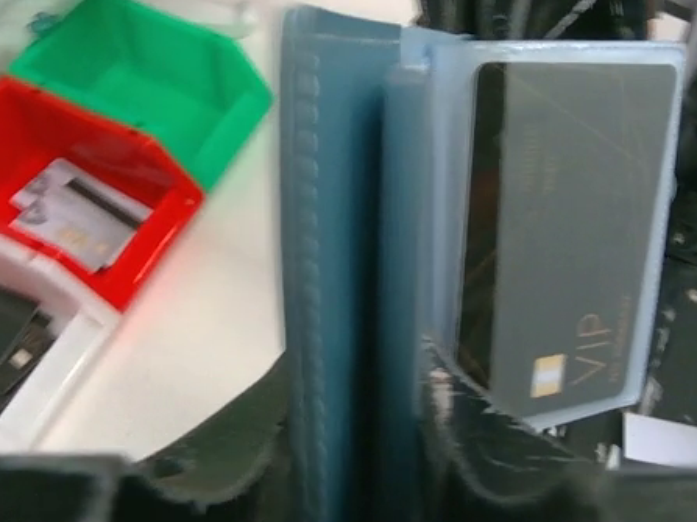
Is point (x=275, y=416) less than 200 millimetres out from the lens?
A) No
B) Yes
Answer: B) Yes
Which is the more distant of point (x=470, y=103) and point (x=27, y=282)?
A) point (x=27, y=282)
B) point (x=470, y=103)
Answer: A) point (x=27, y=282)
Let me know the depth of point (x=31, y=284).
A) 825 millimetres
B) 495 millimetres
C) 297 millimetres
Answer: B) 495 millimetres
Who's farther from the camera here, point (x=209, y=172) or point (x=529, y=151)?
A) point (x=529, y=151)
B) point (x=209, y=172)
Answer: B) point (x=209, y=172)
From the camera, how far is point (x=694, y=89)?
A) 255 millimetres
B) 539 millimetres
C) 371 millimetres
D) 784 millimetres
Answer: B) 539 millimetres
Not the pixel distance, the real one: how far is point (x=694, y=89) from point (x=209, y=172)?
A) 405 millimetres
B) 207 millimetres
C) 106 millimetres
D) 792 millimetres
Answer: A) 405 millimetres
